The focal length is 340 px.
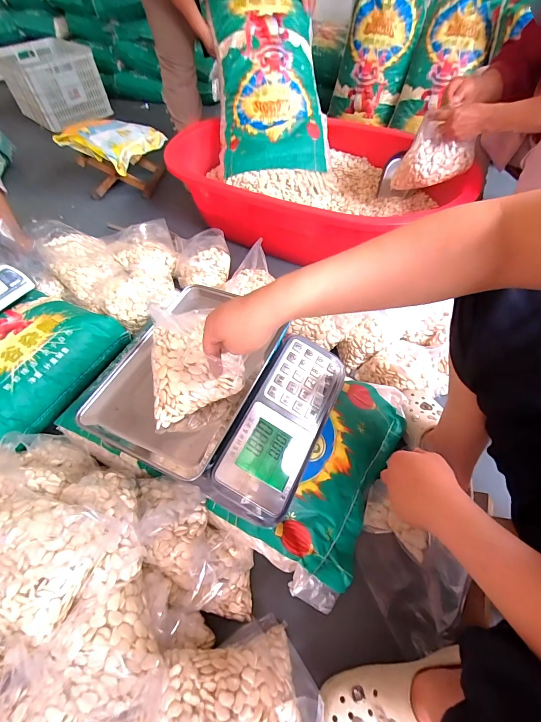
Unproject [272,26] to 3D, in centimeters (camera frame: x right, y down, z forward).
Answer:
(0.6, -108.5, 109.0)

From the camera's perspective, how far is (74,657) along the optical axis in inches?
16.42

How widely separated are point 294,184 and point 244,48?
1.529 ft

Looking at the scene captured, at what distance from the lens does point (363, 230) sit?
82.8 centimetres

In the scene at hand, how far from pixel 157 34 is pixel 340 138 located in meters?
0.73

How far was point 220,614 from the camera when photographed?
0.55 metres

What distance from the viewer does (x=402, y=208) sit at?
1.06 meters

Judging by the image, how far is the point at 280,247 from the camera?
106.0cm

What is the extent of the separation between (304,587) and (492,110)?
3.421 feet

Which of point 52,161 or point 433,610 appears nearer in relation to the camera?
point 433,610

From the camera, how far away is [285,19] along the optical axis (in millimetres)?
1100

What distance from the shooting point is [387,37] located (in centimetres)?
134.0

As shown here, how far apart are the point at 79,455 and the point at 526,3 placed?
1.99 metres

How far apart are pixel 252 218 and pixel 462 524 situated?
0.91 meters

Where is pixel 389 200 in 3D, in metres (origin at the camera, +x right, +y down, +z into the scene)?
(0.386, -0.518, 1.088)

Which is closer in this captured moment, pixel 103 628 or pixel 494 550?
pixel 494 550

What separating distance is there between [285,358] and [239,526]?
0.29 meters

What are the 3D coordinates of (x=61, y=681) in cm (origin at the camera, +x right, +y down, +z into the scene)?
(-25.0, 38.4, 40.2)

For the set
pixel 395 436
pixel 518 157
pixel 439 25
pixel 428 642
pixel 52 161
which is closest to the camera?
pixel 428 642

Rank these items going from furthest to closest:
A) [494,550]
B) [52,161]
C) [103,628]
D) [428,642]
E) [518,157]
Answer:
[52,161] → [518,157] → [428,642] → [103,628] → [494,550]

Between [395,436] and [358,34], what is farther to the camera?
[358,34]

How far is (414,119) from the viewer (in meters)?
1.39

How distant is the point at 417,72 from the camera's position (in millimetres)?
1343
